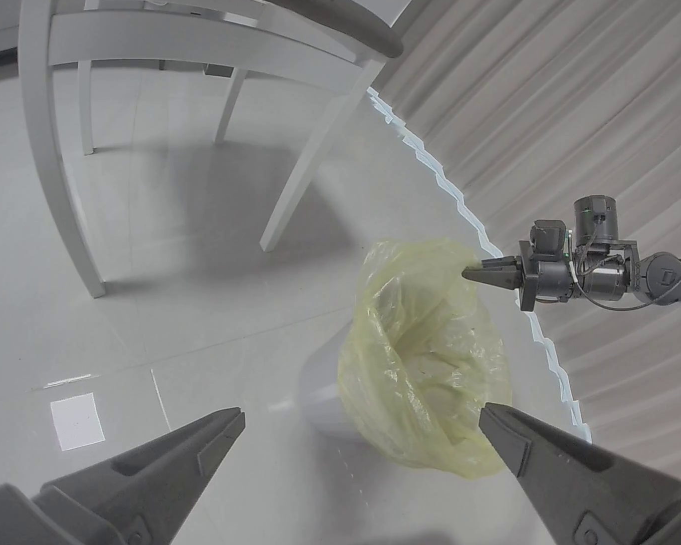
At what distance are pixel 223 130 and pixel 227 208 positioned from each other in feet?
0.82

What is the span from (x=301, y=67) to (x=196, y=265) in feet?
1.23

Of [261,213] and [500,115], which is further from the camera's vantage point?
[500,115]

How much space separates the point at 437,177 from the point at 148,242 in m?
1.48

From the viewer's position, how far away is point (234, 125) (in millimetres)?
728

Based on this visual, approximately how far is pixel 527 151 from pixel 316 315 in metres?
1.33

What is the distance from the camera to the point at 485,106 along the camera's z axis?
1.19 m

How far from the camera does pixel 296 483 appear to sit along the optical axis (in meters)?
0.34

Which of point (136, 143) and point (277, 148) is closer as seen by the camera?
point (136, 143)

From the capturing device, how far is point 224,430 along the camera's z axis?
7.6 centimetres

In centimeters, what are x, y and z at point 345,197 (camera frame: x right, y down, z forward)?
(1.6, -24.0, 81.1)

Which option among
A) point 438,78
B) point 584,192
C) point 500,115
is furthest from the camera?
point 438,78

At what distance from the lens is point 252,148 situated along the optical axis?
0.71 meters

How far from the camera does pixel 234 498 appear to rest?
0.28 meters

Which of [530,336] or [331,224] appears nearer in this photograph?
[331,224]

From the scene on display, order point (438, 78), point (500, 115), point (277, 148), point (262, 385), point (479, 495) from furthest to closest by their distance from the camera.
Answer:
point (438, 78), point (500, 115), point (277, 148), point (479, 495), point (262, 385)

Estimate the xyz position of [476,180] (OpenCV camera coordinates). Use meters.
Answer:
(0.778, -0.537, 1.337)

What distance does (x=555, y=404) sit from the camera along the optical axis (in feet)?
2.98

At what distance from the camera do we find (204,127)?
656mm

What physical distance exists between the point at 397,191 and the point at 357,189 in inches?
9.51

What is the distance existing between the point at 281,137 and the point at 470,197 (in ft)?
3.50

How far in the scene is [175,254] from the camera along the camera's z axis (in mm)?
441

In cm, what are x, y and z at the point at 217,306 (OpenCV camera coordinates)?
(-21.8, 5.9, 43.5)
